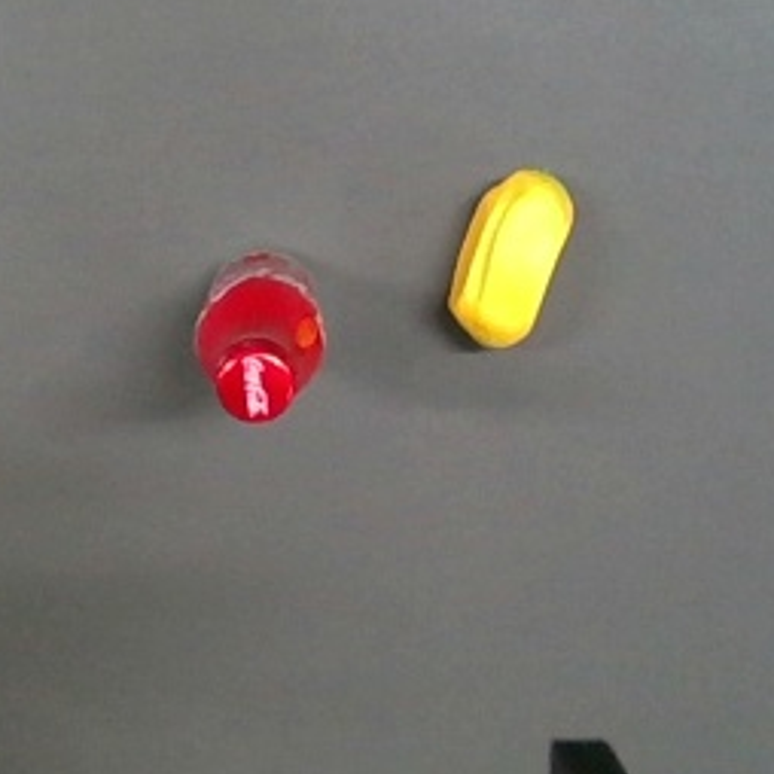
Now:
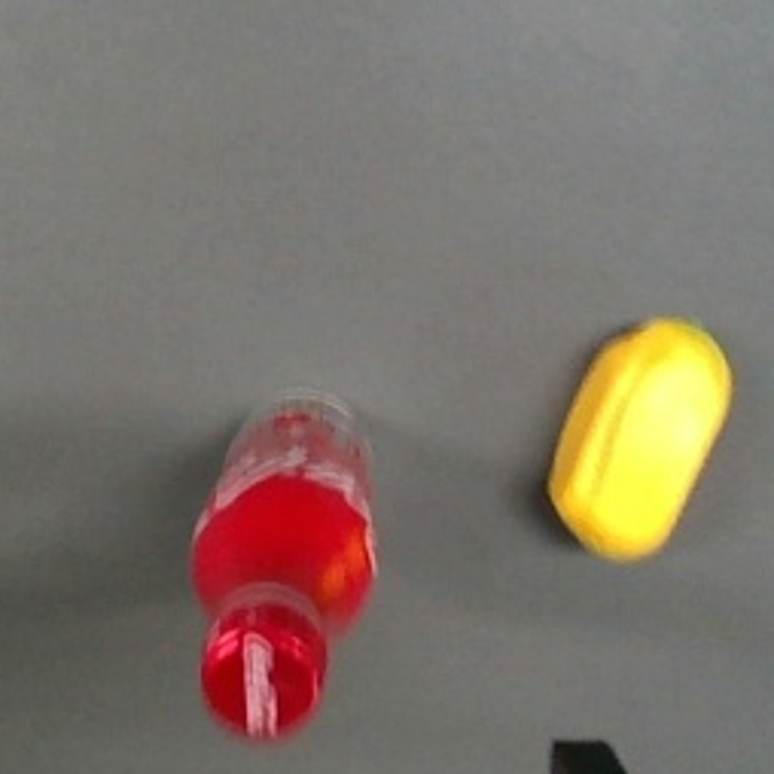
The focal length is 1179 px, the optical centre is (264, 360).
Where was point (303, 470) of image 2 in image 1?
[270, 276]
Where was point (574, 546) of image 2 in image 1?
[468, 343]
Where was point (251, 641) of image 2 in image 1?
[247, 358]
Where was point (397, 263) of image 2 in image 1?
[327, 142]
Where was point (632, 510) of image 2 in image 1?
[506, 308]
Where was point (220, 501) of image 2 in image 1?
[214, 298]
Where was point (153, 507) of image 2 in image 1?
[154, 341]
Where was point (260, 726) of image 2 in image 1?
[257, 411]
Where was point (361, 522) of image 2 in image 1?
[314, 313]
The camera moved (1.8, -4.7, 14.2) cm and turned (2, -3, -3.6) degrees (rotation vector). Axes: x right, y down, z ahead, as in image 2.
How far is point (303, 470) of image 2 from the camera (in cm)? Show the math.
Same point in image 1: (270, 276)
Lens distortion: small
With the camera's turn undone = (270, 276) rotated by (-2, 3, 3.6) degrees = (336, 320)
Shift in y = 320 − 470 = -150 px
Pixels from centre = 320 − 360 = -40 px
Depth = (focal length × move down − pixels from centre × move ahead) / shift = (1179 × (-4.7) − (-40) × 14.2) / (-150) = (-5541.3 − (-568)) / (-150) = -4973.3 / (-150) = 33.2 cm
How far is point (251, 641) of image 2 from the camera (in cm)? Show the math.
Same point in image 1: (247, 358)
Lens distortion: small
With the camera's turn undone = (247, 358) rotated by (-2, 3, 3.6) degrees = (308, 400)
Shift in y = 400 − 641 = -241 px
Pixels from centre = 400 − 360 = 40 px
Depth = (focal length × move down − pixels from centre × move ahead) / shift = (1179 × (-4.7) − 40 × 14.2) / (-241) = (-5541.3 − 568) / (-241) = -6109.3 / (-241) = 25.3 cm
